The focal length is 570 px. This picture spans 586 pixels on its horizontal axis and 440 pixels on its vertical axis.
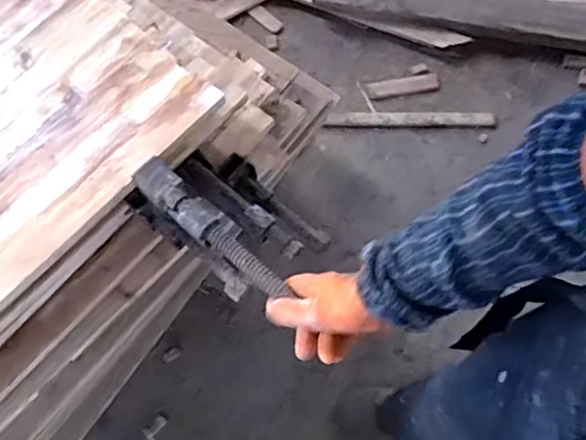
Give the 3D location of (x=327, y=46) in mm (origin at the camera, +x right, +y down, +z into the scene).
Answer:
(104, -520, 1712)

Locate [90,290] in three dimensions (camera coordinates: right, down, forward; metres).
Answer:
(-0.296, 0.103, 0.832)

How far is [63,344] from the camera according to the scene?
868mm

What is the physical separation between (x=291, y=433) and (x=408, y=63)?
1053mm

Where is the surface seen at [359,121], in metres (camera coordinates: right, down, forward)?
(0.183, -0.274, 1.598)

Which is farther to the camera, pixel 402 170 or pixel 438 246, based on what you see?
pixel 402 170

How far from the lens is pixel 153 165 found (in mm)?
672

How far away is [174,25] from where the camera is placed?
3.495ft

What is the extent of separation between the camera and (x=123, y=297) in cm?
88.7

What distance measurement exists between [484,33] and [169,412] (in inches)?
51.78

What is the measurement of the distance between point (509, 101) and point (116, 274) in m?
1.186

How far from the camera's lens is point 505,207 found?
43.2 centimetres

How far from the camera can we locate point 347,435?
130.9cm

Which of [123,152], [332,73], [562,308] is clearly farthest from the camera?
[332,73]

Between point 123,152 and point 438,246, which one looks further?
point 123,152

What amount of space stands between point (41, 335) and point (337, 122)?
1008 mm

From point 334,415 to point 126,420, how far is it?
476mm

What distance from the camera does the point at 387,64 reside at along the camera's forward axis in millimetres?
1677

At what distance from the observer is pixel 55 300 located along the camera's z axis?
2.631 feet

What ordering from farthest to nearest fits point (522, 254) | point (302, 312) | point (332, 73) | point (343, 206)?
point (332, 73)
point (343, 206)
point (302, 312)
point (522, 254)

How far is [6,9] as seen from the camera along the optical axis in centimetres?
80.7

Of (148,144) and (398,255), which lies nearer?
(398,255)

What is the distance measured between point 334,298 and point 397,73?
123.8 centimetres
